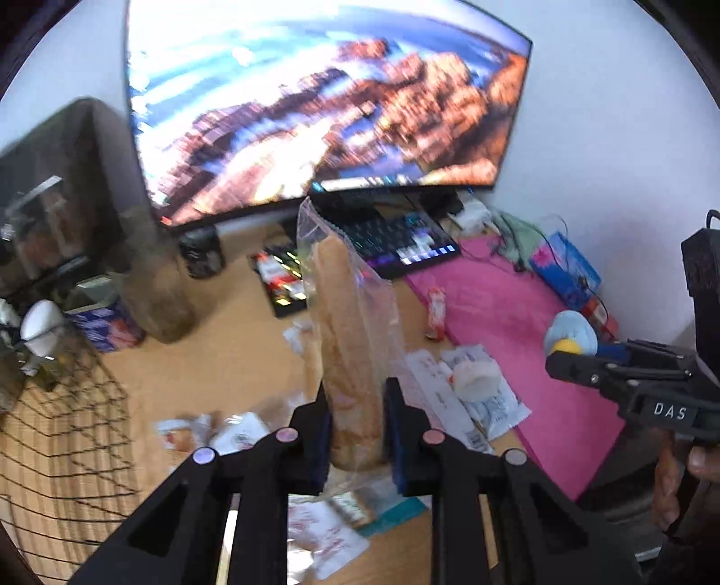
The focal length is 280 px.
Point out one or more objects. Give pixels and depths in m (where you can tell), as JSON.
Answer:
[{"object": "dark jar", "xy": [203, 257], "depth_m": 0.338}, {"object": "black wire basket", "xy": [59, 446]}, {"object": "plastic cup", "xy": [158, 293], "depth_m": 0.230}]

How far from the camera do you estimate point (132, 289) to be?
0.204 metres

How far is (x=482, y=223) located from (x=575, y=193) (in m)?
0.207

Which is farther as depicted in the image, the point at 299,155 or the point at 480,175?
the point at 480,175

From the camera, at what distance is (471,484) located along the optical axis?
0.181 ft

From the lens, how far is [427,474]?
2.58 inches

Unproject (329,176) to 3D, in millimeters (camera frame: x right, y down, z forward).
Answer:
(-33, -160, 313)

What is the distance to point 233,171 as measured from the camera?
0.836 feet

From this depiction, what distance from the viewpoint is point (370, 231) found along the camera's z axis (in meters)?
0.411

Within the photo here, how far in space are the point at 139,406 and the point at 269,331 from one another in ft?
0.605

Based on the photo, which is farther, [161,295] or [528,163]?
[528,163]

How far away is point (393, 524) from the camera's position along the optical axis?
0.586ft

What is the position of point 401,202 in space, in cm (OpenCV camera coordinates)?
(9.7, -22.2, 55.5)

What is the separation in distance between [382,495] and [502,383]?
0.162 metres

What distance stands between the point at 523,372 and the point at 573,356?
18.3cm

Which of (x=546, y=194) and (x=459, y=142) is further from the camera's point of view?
(x=546, y=194)

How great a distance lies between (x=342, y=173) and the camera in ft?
1.038

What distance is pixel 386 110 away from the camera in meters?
0.270
